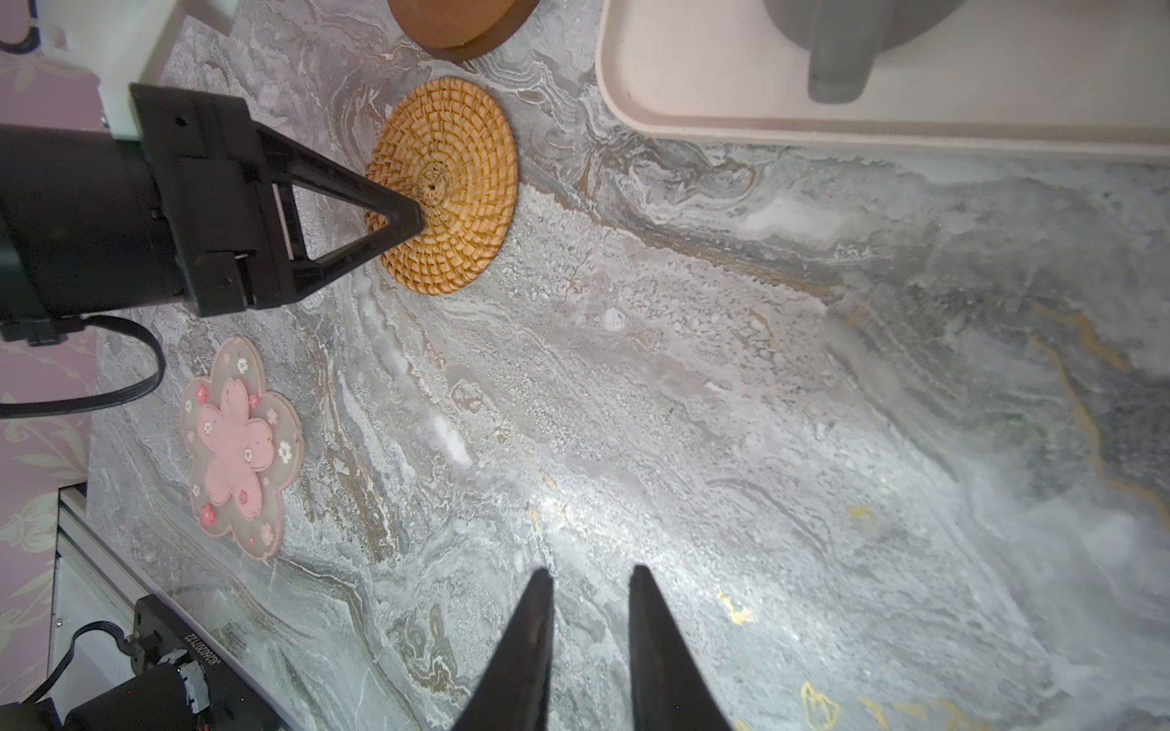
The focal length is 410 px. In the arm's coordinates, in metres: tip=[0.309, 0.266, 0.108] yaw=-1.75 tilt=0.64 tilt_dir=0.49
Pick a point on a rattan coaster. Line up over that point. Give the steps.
Rattan coaster: pixel (445, 150)
Spot straight below the gripper: (673, 482)
Gap right in the image ≈ -0.119 m
Gap up in the image ≈ 0.155 m
Image right, in the arm's axes = (cos(yaw), sin(yaw)) = (cos(-1.75), sin(-1.75)) = (-0.178, -0.984)
Image up, in the arm's axes = (-sin(yaw), cos(yaw)) = (0.984, -0.178)
Move = gap right × image right + gap up × image up = -0.119 × (-0.178, -0.984) + 0.155 × (0.984, -0.178) = (0.174, 0.090) m
Goal = tip + move = (0.309, 0.266) + (0.174, 0.090) = (0.483, 0.356) m
Length of the move = √(0.174² + 0.090²) = 0.196 m
Lined up to begin with (within 0.02 m)? 0.196 ≥ 0.02, so no
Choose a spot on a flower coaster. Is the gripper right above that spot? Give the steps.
Flower coaster: pixel (237, 422)
Spot straight below the gripper: (673, 482)
Gap right in the image ≈ -0.331 m
Gap up in the image ≈ 0.008 m
Image right, in the arm's axes = (cos(yaw), sin(yaw)) = (cos(-1.75), sin(-1.75)) = (-0.178, -0.984)
Image up, in the arm's axes = (-sin(yaw), cos(yaw)) = (0.984, -0.178)
Move = gap right × image right + gap up × image up = -0.331 × (-0.178, -0.984) + 0.008 × (0.984, -0.178) = (0.067, 0.324) m
Goal = tip + move = (0.309, 0.266) + (0.067, 0.324) = (0.376, 0.590) m
Length of the move = √(0.067² + 0.324²) = 0.331 m
Lined up (within 0.02 m)? 0.331 ≥ 0.02, so no
